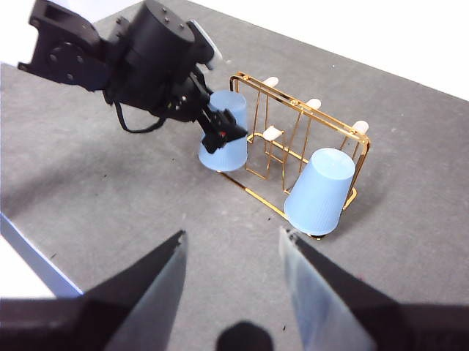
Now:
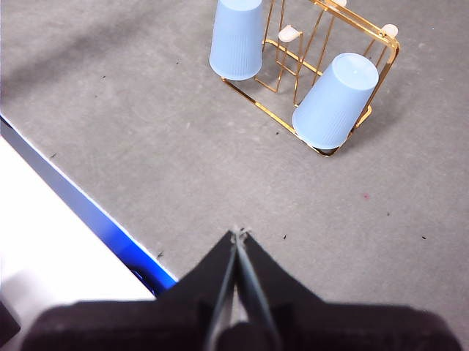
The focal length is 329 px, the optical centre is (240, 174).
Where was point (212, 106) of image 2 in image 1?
[206, 197]
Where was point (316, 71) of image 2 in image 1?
[302, 158]
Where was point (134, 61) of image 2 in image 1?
[133, 160]
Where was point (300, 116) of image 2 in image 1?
[289, 205]
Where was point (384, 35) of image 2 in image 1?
[355, 132]
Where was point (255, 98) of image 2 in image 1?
[247, 185]
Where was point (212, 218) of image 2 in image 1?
[209, 311]
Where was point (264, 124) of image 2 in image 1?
[256, 211]
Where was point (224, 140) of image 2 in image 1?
[219, 229]
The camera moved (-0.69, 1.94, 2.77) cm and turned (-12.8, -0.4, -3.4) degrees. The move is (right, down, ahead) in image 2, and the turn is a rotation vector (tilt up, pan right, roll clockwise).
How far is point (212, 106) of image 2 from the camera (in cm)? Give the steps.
Same point in image 1: (206, 197)
Lens distortion: small
With the camera's turn undone = (206, 197) rotated by (12.8, 0.4, 3.4) degrees = (209, 121)
Shift in y = 121 - 106 = 15 px
Pixels from centre = 121 - 174 = -53 px
Depth = (focal length * move down - pixels from centre * move ahead) / shift = (329 * 1.94 - (-53) * 2.77) / 15 = (638.26 - (-146.81)) / 15 = 785.07 / 15 = 52.3 cm
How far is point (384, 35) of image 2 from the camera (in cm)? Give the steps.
Same point in image 1: (355, 132)
Lens distortion: small
With the camera's turn undone = (355, 132) rotated by (12.8, 0.4, 3.4) degrees = (369, 61)
Shift in y = 61 - 35 = 26 px
Pixels from centre = 61 - 174 = -113 px
Depth = (focal length * move down - pixels from centre * move ahead) / shift = (329 * 1.94 - (-113) * 2.77) / 26 = (638.26 - (-313.01)) / 26 = 951.27 / 26 = 36.6 cm
